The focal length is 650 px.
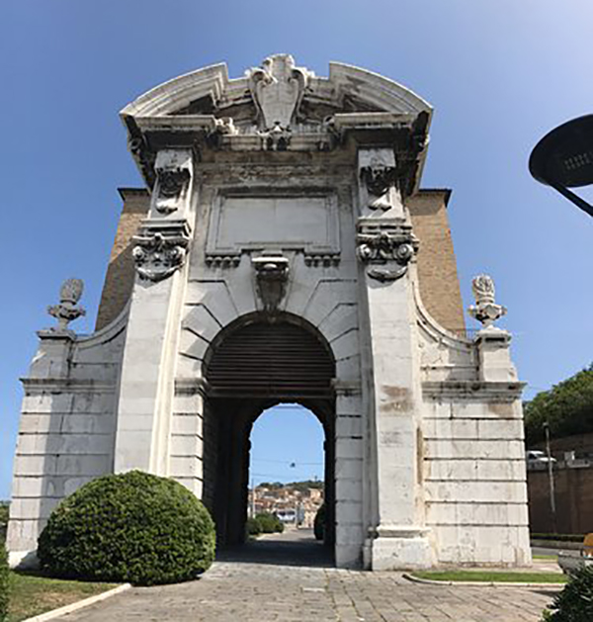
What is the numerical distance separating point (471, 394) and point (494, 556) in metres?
3.79

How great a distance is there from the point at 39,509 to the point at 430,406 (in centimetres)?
988

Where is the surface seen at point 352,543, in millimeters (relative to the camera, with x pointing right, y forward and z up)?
(1271, 14875, -5285)

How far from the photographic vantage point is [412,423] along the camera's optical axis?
15062mm

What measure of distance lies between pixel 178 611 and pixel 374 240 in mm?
10581

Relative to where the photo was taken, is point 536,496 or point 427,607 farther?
point 536,496

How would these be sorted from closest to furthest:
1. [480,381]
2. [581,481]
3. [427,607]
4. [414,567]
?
[427,607]
[414,567]
[480,381]
[581,481]

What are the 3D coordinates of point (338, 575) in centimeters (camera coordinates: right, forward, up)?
(86, 1334, -539)

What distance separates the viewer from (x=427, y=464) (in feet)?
51.8

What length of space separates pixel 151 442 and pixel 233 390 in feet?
9.27

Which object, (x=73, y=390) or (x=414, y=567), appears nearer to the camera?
(x=414, y=567)

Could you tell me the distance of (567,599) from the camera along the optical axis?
5691 mm

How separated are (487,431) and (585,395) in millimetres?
43981

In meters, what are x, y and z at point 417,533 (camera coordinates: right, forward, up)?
(2.64, 14.25, -4.85)

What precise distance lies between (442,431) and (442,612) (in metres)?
7.69

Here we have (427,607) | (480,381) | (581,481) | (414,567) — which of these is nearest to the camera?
(427,607)

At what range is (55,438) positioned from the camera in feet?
53.8

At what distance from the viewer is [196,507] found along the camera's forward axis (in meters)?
12.2

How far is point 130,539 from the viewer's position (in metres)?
10.9

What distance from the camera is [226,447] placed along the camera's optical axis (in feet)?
69.4

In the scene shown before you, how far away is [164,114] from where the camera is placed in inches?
714

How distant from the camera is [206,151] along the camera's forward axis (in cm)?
1817

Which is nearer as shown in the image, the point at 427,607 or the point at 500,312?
the point at 427,607
